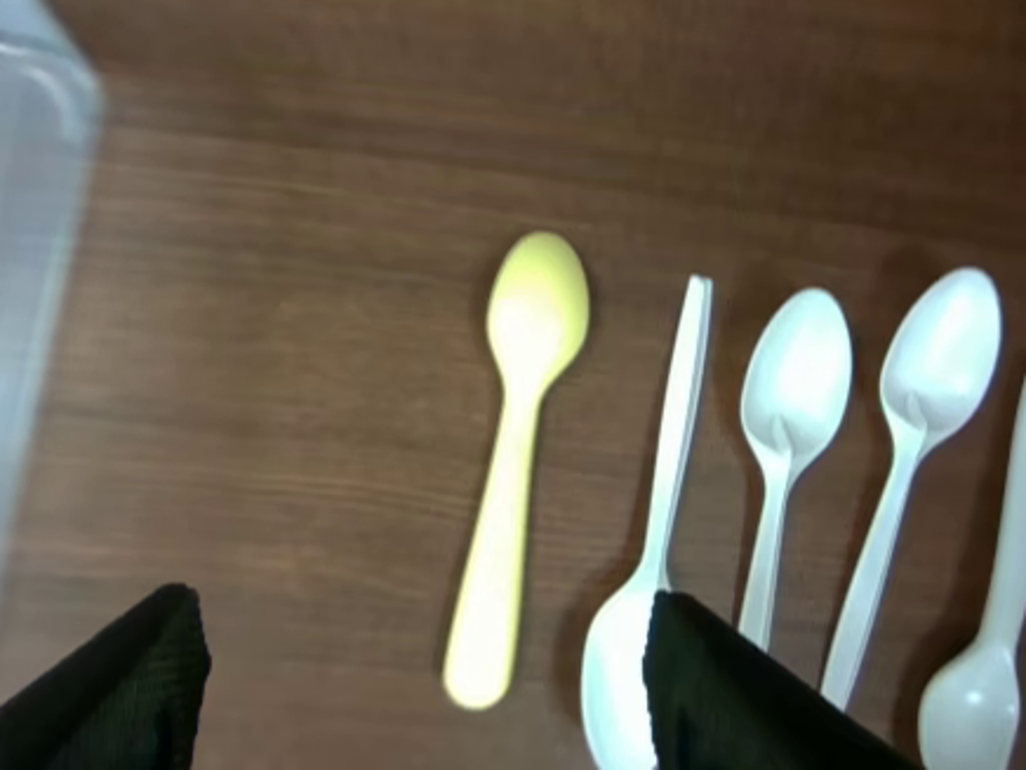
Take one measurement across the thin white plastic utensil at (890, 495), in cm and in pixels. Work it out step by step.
True size ~ 14.9 cm
Opposite edges: (824, 673), (975, 270)
Size in pixels = sqrt((975 - 824)**2 + (673 - 270)**2) = 430 px
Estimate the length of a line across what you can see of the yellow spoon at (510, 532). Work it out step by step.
True size ~ 15.9 cm
Opposite edges: (489, 705), (548, 233)
Size in pixels = sqrt((548 - 489)**2 + (705 - 233)**2) = 476 px
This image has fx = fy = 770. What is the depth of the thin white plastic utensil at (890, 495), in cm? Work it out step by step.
Distance from the camera = focal length * true size / size in pixels = 770 * 14.9 / 430 = 26.7 cm
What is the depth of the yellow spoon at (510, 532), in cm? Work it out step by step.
Distance from the camera = focal length * true size / size in pixels = 770 * 15.9 / 476 = 25.7 cm
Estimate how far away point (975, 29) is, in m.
0.29
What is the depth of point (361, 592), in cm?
25.5
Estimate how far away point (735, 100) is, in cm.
27.8
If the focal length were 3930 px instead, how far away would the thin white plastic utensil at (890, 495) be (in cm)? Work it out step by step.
Distance from the camera = focal length * true size / size in pixels = 3930 * 14.9 / 430 = 136.2 cm
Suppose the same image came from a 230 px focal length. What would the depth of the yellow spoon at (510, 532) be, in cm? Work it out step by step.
Distance from the camera = focal length * true size / size in pixels = 230 * 15.9 / 476 = 7.7 cm
